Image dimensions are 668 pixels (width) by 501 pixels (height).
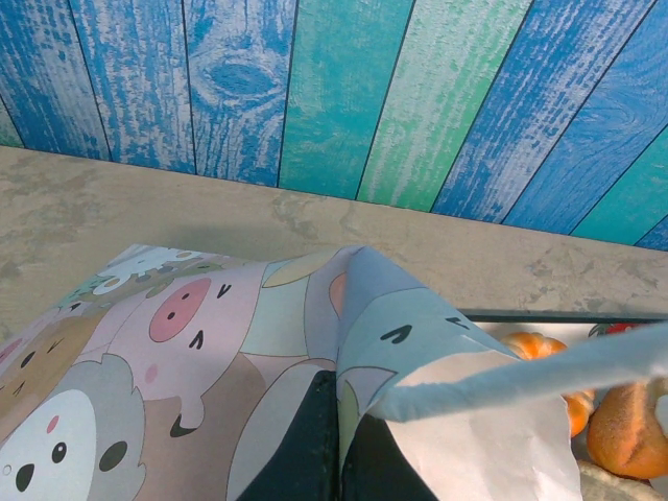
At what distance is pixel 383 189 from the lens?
0.483 metres

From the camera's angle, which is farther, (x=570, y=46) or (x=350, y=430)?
(x=570, y=46)

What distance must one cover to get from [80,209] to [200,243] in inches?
4.86

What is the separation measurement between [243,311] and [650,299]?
499mm

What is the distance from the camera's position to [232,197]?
17.38 inches

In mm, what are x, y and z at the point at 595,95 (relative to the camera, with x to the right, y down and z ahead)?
(249, -149, 387)

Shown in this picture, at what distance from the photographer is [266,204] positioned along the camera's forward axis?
44.5 cm

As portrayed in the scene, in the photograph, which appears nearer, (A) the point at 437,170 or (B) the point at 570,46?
(B) the point at 570,46

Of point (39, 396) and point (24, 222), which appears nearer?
point (39, 396)

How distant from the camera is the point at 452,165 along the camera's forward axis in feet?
1.492

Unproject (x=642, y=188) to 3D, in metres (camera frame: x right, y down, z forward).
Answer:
(0.355, -0.072, 0.466)

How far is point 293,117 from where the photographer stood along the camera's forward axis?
1.370 ft

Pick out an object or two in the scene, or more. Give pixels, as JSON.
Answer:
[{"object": "cartoon-printed paper bag", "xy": [210, 346]}, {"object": "white cord handle", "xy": [543, 370]}]

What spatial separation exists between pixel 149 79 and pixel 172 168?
106 mm

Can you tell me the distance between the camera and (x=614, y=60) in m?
0.361

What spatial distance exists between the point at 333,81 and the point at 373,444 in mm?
379

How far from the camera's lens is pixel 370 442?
0.204 feet

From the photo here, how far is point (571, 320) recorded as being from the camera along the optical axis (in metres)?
0.408
